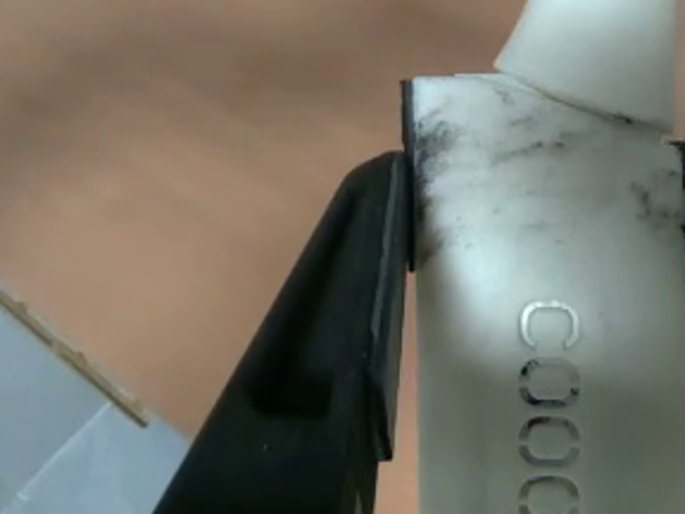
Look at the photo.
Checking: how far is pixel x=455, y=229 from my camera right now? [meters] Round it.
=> 0.12 meters
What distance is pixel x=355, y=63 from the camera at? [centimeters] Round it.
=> 66 centimeters
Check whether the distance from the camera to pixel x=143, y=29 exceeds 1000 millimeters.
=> no
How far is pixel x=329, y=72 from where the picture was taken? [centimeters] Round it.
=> 67 centimeters
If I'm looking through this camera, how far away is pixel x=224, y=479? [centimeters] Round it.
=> 8 centimeters
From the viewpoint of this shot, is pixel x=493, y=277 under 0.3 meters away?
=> yes
